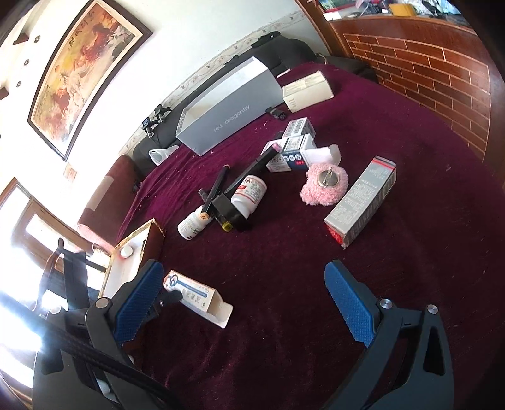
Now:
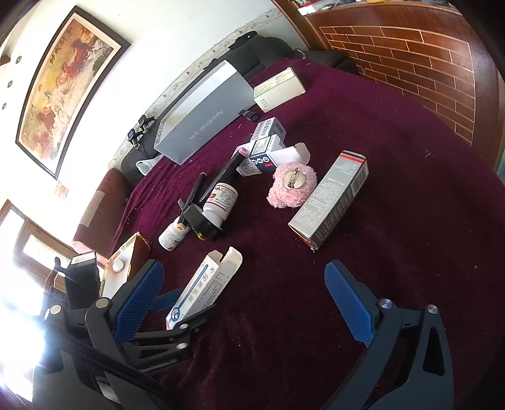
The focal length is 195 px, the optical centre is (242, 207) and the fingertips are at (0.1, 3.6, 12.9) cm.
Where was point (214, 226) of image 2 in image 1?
[242, 217]
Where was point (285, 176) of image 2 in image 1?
[320, 174]
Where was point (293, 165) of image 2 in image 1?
[326, 165]
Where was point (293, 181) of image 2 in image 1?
[327, 180]
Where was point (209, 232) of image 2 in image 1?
[235, 223]
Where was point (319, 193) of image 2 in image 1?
[354, 193]
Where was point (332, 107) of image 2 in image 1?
[360, 114]
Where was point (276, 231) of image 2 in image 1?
[305, 226]
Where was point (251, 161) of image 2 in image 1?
[283, 157]
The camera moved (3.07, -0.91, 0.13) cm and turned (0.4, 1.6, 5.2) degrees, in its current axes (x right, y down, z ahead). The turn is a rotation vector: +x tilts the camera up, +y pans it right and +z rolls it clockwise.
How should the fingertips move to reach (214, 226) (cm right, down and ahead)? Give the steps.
Match in image 1: (242, 217)
Lens distortion: small
With the camera's turn undone = (242, 217) rotated by (-0.4, -1.6, -5.2) degrees = (238, 219)
Disparity in x = 238 - 214 = 24 px
Pixels from centre = 238 - 242 = -4 px
Depth = (focal length · move right - pixels from centre · move ahead) / disparity = (195 · 3.07 - (-4) · 0.13) / 24 = (598.65 - (-0.52)) / 24 = 599.17 / 24 = 25.0 cm
Right of the camera = (x - centre x) · depth / focal length = (214 - 242) · 25.0 / 195 = -3.6 cm
Down from the camera = (y - centre y) · depth / focal length = (226 - 207) · 25.0 / 195 = 2.4 cm
Offset = (right, down, depth) - fingertips = (-3.6, 2.4, 25.0) - (0.1, 3.6, 12.9) = (-3.7, -1.2, 12.1) cm
Between the fingers? no
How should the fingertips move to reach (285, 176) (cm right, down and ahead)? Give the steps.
Match in image 1: (320, 174)
Lens distortion: too large to triangulate
Depth by eye ≈ 20.4 cm
Right of the camera = (x - centre x) · depth / focal length = (285 - 242) · 20.4 / 195 = 4.5 cm
Down from the camera = (y - centre y) · depth / focal length = (176 - 207) · 20.4 / 195 = -3.2 cm
Offset = (right, down, depth) - fingertips = (4.5, -3.2, 20.4) - (0.1, 3.6, 12.9) = (4.4, -6.8, 7.5) cm
Between the fingers? no
